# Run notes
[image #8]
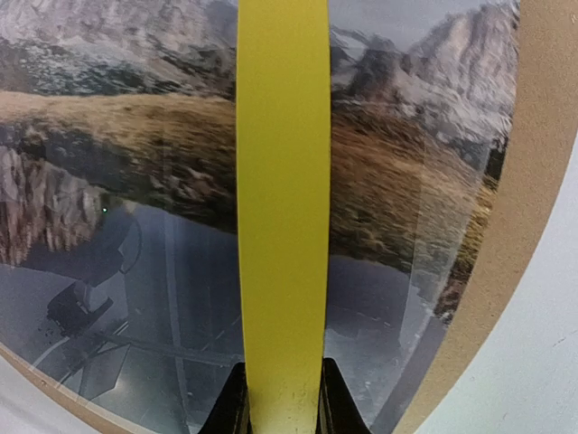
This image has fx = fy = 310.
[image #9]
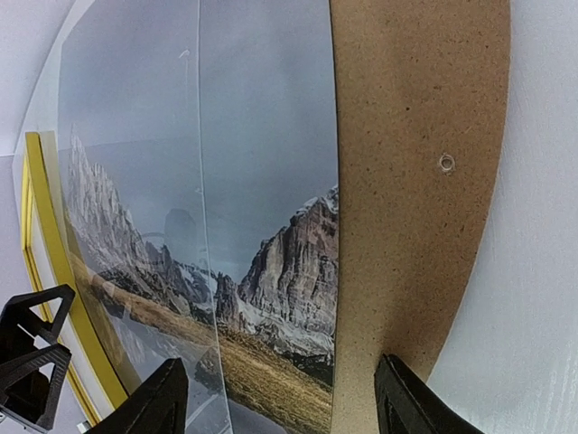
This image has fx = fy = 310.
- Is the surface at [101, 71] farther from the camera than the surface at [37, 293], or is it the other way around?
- the surface at [37, 293]
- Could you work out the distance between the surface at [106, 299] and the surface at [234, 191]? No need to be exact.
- 19 centimetres
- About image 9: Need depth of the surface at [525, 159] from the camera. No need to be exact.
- 6 centimetres
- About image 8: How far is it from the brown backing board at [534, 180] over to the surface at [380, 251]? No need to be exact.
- 7 centimetres
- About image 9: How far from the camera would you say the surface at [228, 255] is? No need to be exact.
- 13 centimetres
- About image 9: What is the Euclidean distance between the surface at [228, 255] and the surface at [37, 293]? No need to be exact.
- 25 centimetres
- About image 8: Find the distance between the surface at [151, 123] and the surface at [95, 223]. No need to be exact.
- 5 centimetres
